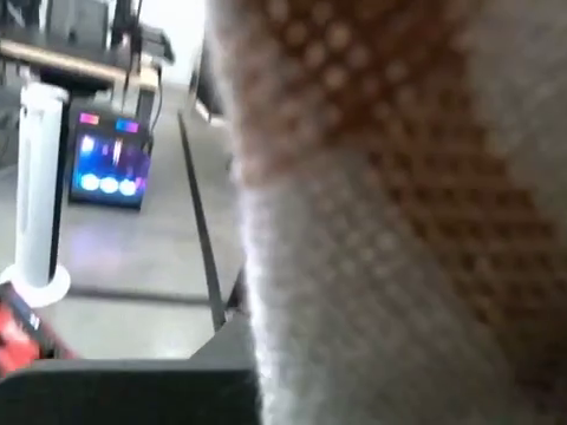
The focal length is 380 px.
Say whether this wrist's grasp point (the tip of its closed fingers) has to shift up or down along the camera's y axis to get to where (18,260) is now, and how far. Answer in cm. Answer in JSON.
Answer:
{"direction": "down", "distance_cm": 19.1}

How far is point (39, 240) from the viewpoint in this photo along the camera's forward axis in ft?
5.118

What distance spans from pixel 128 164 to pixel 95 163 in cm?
20.1

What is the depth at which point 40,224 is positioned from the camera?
1529 mm

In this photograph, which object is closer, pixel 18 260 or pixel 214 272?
pixel 18 260

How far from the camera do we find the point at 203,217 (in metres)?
2.832

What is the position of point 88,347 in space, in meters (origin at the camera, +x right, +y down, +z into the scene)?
(-0.815, 0.564, 1.536)

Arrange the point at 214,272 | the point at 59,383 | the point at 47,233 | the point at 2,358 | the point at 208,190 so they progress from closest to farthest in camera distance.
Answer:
the point at 59,383 < the point at 2,358 < the point at 47,233 < the point at 214,272 < the point at 208,190

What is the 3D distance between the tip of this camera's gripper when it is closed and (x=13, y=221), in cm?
249.0

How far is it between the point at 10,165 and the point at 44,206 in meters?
1.409

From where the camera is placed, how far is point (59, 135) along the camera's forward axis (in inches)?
55.49

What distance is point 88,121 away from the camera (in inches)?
87.94

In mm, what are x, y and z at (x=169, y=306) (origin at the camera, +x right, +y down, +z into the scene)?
(-581, 477, 1911)

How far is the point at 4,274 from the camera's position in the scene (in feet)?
5.503

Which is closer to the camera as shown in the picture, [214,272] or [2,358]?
[2,358]

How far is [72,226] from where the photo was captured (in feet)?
7.245

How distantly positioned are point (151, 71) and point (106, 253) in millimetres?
1309

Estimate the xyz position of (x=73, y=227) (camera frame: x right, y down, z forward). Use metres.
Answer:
(-1.252, 0.088, 2.202)

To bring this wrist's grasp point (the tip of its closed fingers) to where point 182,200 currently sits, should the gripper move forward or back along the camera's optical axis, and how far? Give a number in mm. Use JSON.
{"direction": "forward", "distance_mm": 2846}

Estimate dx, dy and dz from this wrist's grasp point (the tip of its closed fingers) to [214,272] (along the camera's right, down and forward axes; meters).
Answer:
(-0.425, 0.343, 2.201)

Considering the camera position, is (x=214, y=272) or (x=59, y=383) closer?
(x=59, y=383)

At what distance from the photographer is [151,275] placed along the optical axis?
2071 mm

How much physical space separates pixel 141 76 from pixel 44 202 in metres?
1.265

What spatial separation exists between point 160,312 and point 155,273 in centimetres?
30.8

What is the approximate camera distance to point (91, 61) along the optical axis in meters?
2.332

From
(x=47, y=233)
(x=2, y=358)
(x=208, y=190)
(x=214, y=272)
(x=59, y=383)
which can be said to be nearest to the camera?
(x=59, y=383)

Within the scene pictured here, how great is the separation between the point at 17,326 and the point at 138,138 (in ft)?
4.963
